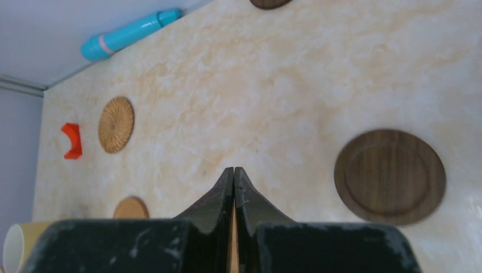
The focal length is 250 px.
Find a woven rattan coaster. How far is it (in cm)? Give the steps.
Position in the image: (116, 122)
Edge pixels: (112, 153), (119, 97)
Size in the image = √((119 − 112)² + (153 − 97)²) = 56 px
Real size ≈ 10.7 cm
Depth = focal length × real size ÷ size in the image = 250 × 10.7 ÷ 56 = 47.8 cm
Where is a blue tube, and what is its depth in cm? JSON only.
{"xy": [106, 44], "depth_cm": 47.4}
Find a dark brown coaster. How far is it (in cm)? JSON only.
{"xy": [389, 167], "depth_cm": 22.7}
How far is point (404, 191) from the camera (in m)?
0.219
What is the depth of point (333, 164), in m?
0.257
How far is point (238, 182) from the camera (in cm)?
11.3
